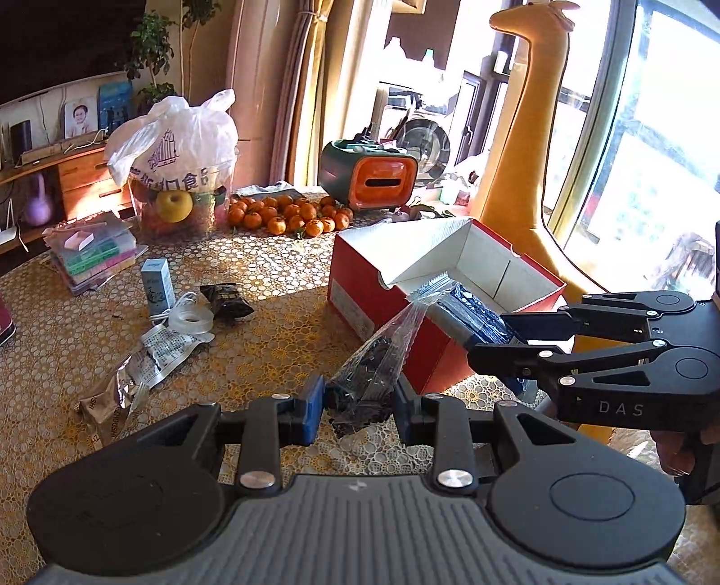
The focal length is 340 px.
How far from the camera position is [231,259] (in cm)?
52.7

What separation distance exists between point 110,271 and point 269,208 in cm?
32.6

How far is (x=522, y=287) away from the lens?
0.50 meters

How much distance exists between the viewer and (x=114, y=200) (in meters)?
1.25

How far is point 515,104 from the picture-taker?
802 millimetres

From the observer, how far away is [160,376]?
1.032 ft

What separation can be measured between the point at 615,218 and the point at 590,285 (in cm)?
159.9

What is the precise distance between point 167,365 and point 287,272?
0.811ft

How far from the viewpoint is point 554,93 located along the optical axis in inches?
25.97

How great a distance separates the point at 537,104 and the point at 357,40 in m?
1.05

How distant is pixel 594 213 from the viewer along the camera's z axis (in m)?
1.91

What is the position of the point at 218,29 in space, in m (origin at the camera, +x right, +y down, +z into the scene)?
(-0.710, -1.384, 1.198)

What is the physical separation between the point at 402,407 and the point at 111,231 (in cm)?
56.4

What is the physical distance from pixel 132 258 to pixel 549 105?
101.7 centimetres

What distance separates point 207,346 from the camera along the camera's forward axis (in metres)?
0.37

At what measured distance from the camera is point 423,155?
200.9 cm

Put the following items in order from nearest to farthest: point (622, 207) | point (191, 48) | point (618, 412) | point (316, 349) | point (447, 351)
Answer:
point (618, 412), point (447, 351), point (316, 349), point (191, 48), point (622, 207)

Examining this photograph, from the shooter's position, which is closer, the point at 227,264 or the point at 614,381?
the point at 614,381

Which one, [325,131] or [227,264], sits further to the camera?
[325,131]

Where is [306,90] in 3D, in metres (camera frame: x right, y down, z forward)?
(-0.235, -0.980, 1.348)

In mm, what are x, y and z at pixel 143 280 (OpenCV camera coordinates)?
(-265, -24, 360)

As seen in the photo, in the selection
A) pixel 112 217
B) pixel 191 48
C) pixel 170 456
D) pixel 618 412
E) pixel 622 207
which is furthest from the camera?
pixel 622 207

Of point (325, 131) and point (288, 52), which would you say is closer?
point (288, 52)
